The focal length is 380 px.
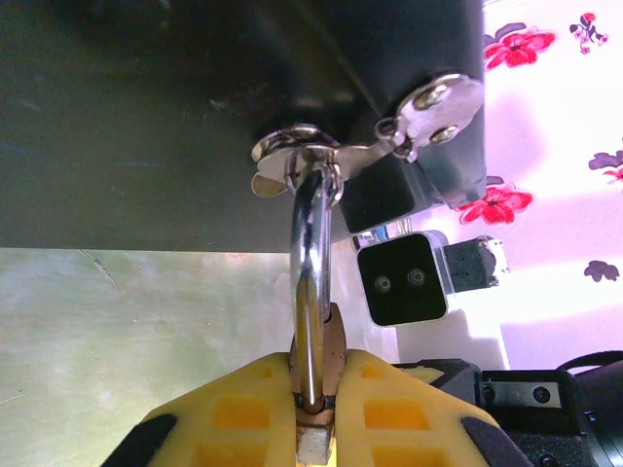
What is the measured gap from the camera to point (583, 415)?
14.3 centimetres

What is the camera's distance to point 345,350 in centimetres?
8.5

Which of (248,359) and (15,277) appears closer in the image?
(15,277)

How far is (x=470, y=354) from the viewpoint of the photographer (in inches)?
6.94

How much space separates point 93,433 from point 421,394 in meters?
0.092

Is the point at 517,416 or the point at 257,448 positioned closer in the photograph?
the point at 257,448

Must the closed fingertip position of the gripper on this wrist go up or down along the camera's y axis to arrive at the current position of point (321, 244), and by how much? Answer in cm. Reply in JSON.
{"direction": "up", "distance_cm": 2.8}

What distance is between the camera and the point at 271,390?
0.239 feet

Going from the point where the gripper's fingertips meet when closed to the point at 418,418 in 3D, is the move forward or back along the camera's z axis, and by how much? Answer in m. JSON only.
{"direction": "back", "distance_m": 0.029}

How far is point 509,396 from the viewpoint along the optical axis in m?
0.151

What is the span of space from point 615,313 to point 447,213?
28.2 centimetres

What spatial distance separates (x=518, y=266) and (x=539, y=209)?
0.098 m

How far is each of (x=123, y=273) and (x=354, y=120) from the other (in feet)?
0.313

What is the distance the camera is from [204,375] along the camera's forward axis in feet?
0.488

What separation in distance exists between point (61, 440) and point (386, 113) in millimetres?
112

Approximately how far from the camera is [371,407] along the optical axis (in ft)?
0.221

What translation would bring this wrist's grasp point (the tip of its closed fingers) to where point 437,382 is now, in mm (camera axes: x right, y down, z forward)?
(40, 19, 29)

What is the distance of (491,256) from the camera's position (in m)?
0.179

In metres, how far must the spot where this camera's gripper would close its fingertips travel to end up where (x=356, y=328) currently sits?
0.232

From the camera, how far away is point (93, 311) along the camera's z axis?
0.366 feet

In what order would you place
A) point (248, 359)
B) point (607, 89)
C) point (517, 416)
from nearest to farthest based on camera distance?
point (517, 416) → point (248, 359) → point (607, 89)

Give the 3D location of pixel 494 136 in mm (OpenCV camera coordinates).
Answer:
(317, -167, 656)

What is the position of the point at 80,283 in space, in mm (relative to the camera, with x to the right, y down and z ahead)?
(-67, 15, 109)

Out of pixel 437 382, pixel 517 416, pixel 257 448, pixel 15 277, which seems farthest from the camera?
pixel 517 416

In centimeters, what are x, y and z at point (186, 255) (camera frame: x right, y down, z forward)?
(-4.9, 0.9, 15.0)

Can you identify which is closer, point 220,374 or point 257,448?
point 257,448

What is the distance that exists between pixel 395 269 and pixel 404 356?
0.047m
